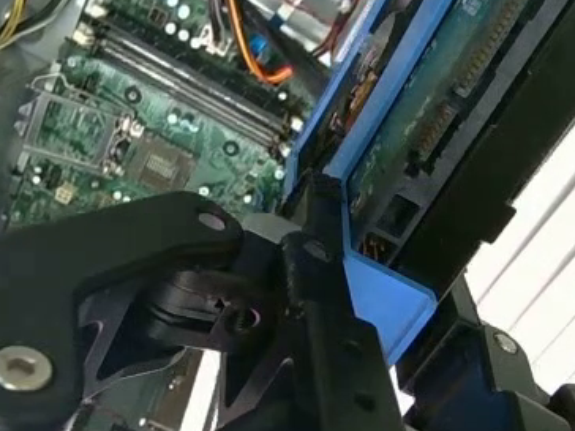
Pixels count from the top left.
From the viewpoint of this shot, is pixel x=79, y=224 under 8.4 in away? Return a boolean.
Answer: true
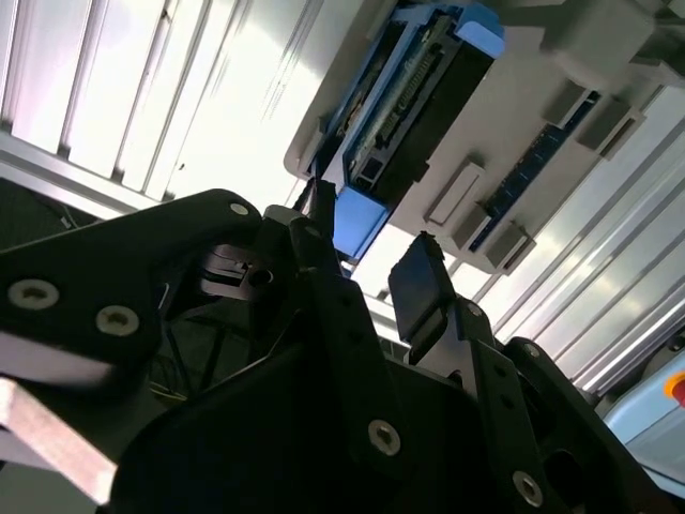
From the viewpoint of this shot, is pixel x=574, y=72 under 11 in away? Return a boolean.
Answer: true
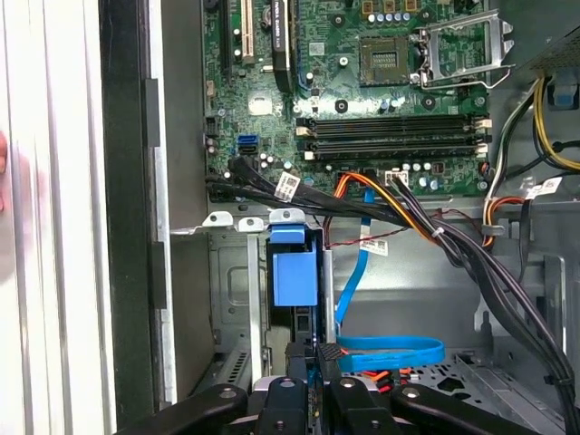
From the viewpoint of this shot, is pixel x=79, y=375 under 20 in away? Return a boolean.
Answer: true
